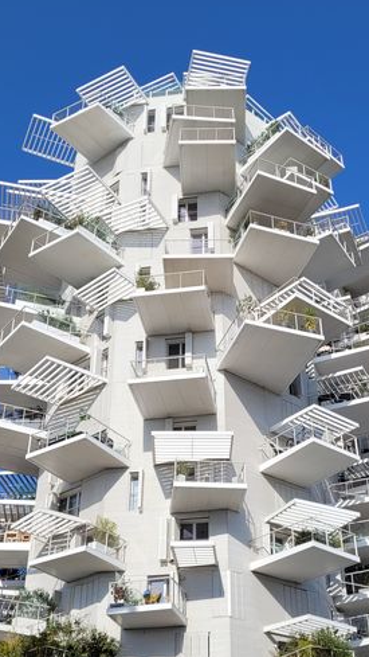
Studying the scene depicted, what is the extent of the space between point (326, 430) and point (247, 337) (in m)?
4.56

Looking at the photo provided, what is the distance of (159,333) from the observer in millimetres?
31912

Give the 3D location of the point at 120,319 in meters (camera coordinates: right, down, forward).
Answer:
(-2.51, -0.36, 32.88)

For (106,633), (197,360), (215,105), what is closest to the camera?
(106,633)

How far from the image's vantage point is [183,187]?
3564 centimetres

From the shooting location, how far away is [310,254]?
3377 centimetres

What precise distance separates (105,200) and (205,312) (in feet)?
25.5

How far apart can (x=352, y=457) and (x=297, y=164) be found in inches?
534

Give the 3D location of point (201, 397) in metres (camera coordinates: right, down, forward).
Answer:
(0.61, 2.40, 29.24)

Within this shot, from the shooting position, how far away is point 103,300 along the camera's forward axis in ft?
109

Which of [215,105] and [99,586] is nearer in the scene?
[99,586]

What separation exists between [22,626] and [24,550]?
5.24 m

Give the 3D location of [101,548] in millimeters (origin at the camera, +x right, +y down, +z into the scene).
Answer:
(-2680, 7080, 26690)

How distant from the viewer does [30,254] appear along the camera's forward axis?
33.4 meters

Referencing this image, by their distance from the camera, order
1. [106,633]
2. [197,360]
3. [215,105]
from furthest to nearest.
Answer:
[215,105] → [197,360] → [106,633]

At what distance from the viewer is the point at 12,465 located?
3479 centimetres

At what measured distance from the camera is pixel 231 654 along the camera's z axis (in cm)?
2499

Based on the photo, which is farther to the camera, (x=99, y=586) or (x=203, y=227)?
(x=203, y=227)

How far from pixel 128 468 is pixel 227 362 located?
5252 mm

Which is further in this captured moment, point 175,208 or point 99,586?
point 175,208

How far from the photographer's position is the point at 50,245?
32.8 metres

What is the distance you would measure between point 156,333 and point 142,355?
3.24 ft

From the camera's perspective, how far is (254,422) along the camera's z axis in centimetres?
3073
